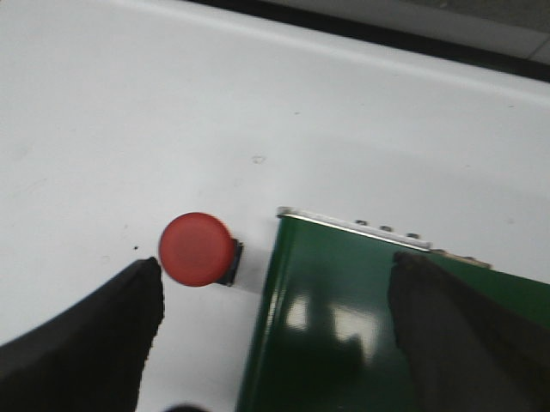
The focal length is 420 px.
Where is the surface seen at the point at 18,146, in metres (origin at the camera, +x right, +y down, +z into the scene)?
(-0.184, -0.030, 0.306)

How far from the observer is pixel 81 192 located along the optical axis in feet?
0.976

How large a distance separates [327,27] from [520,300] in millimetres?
236

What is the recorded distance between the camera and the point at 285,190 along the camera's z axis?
0.300 meters

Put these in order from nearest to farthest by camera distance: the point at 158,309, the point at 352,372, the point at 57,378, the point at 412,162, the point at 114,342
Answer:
the point at 57,378 → the point at 114,342 → the point at 158,309 → the point at 352,372 → the point at 412,162

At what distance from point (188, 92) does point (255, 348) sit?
0.635 feet

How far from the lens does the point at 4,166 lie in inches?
11.88

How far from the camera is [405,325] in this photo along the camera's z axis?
10.8 centimetres

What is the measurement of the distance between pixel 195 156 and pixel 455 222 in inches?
7.43

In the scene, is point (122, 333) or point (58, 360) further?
point (122, 333)

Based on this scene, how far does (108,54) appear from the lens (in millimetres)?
326

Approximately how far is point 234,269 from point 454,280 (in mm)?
181

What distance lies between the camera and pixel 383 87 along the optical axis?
32.5 cm

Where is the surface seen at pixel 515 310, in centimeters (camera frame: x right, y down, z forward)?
(12.0, 6.1, 21.5)

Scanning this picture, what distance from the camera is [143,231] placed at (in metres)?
0.291

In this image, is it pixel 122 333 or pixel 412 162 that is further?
pixel 412 162

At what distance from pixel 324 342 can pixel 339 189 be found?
0.119 m

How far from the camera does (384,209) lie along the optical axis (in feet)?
0.973

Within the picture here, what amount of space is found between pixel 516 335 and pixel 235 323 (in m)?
0.224

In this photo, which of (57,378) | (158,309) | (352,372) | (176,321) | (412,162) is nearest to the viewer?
(57,378)

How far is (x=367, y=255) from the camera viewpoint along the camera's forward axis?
0.732ft

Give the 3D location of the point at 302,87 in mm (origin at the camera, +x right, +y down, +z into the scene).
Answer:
(21, -77, 322)

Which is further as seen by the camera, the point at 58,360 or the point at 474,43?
the point at 474,43
